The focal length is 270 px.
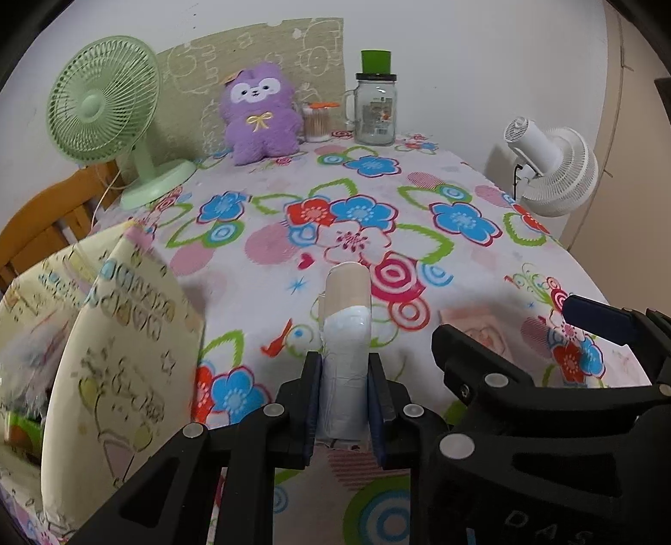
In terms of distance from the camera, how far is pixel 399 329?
169mm

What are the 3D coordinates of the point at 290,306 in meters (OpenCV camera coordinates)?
(-0.033, 0.025, 0.188)

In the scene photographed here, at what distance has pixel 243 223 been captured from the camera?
0.898ft

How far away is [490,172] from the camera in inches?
27.24

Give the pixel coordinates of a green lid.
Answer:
(376,61)

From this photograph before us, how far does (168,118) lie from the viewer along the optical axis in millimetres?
420

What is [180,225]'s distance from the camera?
28.9 centimetres

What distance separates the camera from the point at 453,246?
22.9cm

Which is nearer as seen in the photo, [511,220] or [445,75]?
[511,220]

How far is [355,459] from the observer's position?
11.2cm

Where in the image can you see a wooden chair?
[44, 219]

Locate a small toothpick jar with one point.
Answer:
(317, 122)

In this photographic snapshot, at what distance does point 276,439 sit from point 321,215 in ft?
0.768

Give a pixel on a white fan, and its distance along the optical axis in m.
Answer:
(552, 171), 0.476 m

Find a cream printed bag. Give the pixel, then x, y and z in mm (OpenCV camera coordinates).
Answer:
(117, 335), at (-92, 24, 81)

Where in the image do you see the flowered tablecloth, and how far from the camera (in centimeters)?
[380, 231], 24.8 centimeters

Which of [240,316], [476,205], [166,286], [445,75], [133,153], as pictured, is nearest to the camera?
[166,286]

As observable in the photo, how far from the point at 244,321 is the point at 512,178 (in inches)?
36.36

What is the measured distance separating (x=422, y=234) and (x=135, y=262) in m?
0.231

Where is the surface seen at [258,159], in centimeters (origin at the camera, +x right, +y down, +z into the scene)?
(-13.4, -19.8, 41.9)

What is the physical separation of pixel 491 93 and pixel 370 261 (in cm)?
69.1

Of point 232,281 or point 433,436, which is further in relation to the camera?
point 232,281

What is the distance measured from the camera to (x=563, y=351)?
0.139 metres
